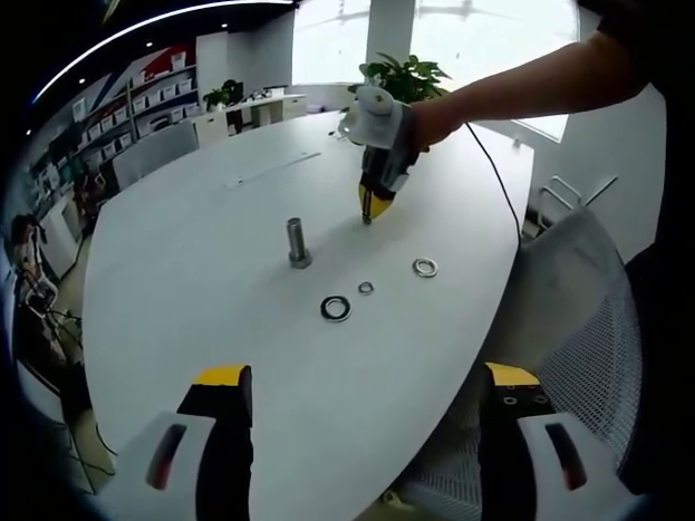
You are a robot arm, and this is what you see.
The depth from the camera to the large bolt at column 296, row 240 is 11 inches.
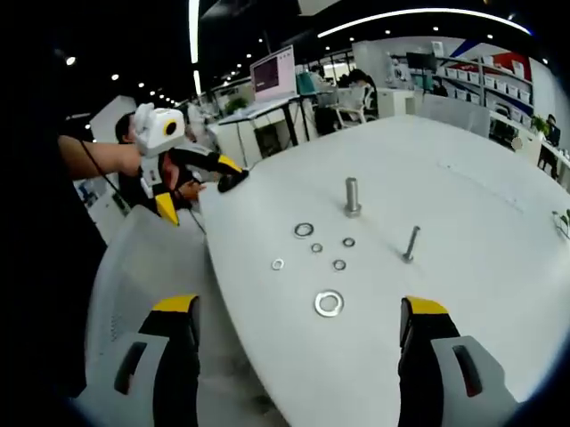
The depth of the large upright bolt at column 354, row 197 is 11 inches.
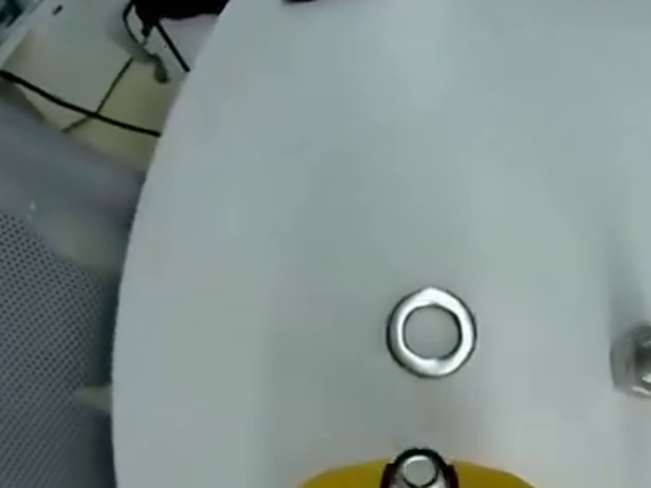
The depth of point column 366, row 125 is 7 inches.
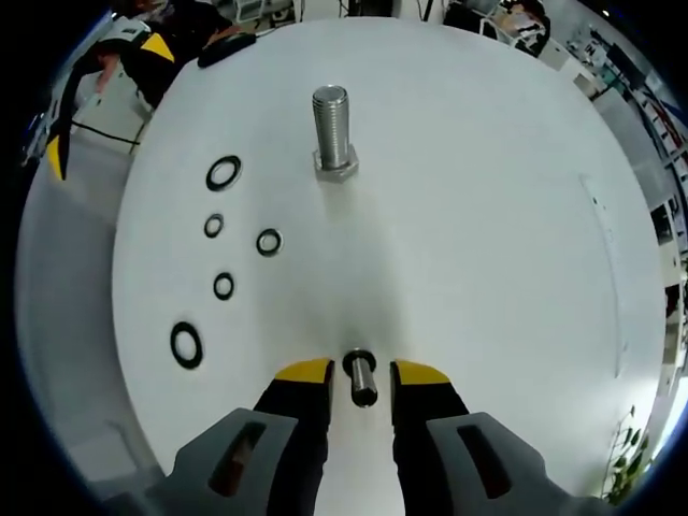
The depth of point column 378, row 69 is 7 inches.
